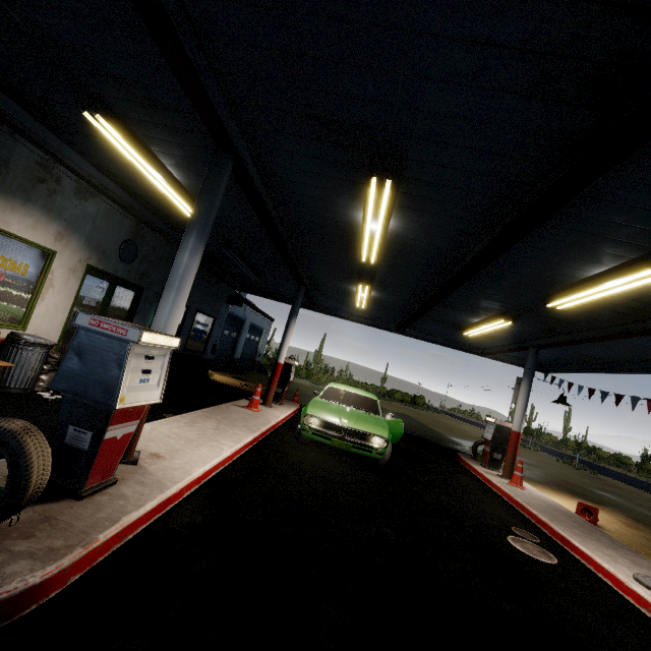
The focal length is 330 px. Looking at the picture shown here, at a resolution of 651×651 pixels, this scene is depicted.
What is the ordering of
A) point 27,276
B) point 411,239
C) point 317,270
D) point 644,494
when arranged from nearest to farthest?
point 411,239, point 27,276, point 317,270, point 644,494

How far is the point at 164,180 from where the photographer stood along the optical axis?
5.69 meters

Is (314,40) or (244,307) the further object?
(244,307)

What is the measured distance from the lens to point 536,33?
211 centimetres

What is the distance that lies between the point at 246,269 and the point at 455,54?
858cm

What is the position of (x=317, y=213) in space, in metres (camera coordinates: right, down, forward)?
(-0.13, -1.90, 5.52)

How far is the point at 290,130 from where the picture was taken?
12.1 feet

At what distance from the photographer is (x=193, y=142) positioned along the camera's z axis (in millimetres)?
4484

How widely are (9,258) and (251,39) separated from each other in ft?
18.4

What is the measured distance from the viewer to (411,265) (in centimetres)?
667

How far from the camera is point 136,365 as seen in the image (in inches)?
117

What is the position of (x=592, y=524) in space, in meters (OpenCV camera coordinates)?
(5.72, 4.26, 6.98)

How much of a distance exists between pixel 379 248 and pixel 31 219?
6.15 meters

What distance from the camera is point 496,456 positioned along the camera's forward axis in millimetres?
10055

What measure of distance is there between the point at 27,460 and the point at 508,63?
14.0 ft

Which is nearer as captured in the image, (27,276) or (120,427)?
(120,427)

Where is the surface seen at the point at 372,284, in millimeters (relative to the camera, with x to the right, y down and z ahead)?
(1269, -1105, 8734)

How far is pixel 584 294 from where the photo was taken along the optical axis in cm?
520

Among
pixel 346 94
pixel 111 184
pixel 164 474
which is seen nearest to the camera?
pixel 346 94

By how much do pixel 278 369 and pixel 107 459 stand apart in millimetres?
7006

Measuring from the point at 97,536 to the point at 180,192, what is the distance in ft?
18.1

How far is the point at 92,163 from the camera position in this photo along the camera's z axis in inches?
241

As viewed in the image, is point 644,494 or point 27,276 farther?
point 644,494
